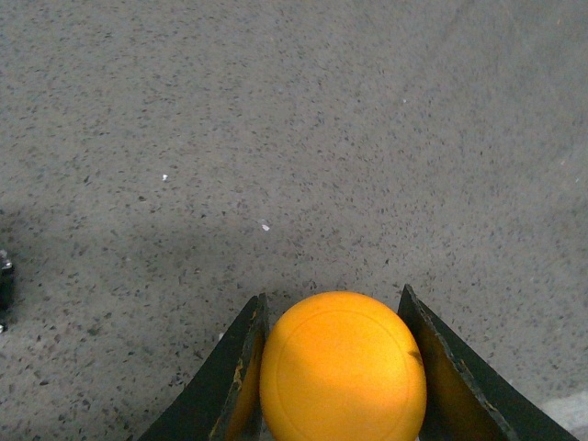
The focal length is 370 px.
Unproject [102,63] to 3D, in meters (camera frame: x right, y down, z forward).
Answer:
(-0.111, -0.094, 0.211)

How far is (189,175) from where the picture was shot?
0.194 m

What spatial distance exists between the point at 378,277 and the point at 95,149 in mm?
161

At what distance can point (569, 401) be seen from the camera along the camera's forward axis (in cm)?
18.9

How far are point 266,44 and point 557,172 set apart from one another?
0.234 meters

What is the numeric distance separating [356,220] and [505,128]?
0.164 metres

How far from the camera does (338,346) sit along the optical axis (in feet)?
0.258

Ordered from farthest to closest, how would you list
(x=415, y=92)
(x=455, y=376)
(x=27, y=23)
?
(x=415, y=92) > (x=27, y=23) > (x=455, y=376)

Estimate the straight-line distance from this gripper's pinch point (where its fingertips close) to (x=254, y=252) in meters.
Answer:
0.087

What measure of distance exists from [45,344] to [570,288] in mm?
279

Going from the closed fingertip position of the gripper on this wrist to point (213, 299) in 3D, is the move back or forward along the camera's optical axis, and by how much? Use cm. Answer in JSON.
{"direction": "forward", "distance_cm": 6.7}

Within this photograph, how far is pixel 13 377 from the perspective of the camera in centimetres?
13.6

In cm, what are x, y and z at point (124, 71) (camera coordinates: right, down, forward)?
(-9.9, -9.0, 21.3)

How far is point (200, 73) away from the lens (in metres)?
0.227

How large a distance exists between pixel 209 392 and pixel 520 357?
0.625 feet

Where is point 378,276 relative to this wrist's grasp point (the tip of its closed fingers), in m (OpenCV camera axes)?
(0.036, 0.005, 0.093)

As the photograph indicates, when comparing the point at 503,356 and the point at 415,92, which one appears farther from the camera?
the point at 415,92

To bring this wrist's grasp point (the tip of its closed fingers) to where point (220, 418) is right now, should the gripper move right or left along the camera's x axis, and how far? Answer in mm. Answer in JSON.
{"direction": "left", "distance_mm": 21}

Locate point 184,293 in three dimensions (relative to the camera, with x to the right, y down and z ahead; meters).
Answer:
(-0.050, 0.031, 0.166)

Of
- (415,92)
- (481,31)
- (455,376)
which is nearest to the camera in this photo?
(455,376)

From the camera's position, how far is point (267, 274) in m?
0.180

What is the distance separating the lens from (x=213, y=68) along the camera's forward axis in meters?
0.232

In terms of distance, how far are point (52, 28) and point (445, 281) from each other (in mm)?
270

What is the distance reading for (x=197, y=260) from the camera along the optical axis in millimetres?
174

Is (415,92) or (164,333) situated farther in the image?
(415,92)

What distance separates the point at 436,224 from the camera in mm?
220
